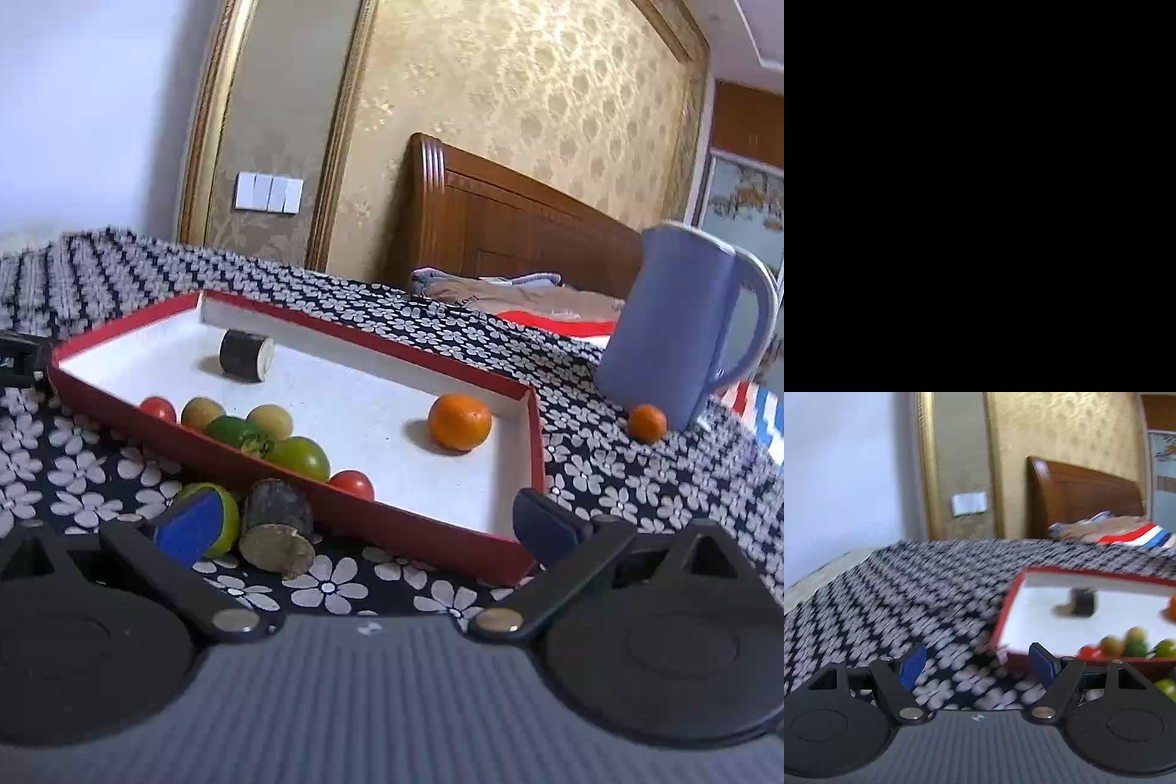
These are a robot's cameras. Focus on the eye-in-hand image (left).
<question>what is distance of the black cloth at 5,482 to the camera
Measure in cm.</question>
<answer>Around 16.9 centimetres.</answer>
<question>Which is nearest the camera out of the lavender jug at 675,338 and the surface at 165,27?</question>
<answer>The lavender jug at 675,338 is nearer the lens.</answer>
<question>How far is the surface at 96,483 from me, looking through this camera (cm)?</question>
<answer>It's roughly 20.4 centimetres from the lens.</answer>
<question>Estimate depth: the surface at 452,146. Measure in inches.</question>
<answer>It's roughly 49.9 inches from the lens.</answer>
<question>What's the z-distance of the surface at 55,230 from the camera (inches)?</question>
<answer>Close to 26.6 inches.</answer>
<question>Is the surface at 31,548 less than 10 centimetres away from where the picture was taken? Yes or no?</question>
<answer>yes</answer>
